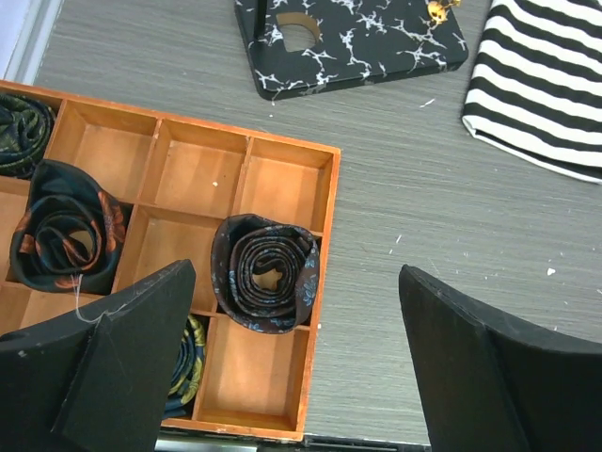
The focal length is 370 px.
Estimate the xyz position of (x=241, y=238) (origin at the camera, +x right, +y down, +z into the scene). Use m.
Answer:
(-0.050, 0.009, 0.307)

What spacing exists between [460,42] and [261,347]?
421 millimetres

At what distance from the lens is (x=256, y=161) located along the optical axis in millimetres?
388

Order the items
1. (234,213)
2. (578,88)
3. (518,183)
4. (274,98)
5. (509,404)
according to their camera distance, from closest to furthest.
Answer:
(509,404) < (234,213) < (274,98) < (518,183) < (578,88)

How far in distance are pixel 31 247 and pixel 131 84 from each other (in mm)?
200

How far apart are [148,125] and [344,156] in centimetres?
20.5

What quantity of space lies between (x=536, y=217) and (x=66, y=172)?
19.07 inches

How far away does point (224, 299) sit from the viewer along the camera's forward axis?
28.7 cm

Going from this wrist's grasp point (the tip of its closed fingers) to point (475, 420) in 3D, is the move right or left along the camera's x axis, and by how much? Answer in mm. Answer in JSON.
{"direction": "right", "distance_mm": 43}

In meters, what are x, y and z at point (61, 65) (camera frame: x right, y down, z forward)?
(-0.253, -0.171, 0.383)

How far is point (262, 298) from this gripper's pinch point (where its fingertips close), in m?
0.18

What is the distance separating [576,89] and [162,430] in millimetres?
612

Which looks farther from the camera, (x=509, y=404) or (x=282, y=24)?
(x=282, y=24)

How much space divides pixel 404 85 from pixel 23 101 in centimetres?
39.1

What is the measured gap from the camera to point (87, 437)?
78 millimetres

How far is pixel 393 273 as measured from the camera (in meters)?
0.39

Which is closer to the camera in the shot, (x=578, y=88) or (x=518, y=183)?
(x=518, y=183)

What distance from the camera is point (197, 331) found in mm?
290

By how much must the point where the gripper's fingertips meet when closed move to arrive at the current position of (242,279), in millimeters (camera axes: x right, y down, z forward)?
(-49, 28, 169)

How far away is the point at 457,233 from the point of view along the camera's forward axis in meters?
0.41

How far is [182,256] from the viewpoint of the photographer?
1.169ft

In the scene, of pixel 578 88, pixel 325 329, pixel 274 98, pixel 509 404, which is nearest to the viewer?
pixel 509 404

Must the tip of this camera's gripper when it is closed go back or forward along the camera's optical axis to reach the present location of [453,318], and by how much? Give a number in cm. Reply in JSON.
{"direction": "back", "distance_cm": 5.3}

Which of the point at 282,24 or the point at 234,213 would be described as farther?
the point at 282,24

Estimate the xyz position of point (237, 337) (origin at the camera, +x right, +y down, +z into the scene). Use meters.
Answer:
(-0.060, 0.103, 0.346)

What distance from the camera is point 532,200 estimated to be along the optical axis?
0.43m

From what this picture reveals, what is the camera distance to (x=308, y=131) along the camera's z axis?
40.9 centimetres
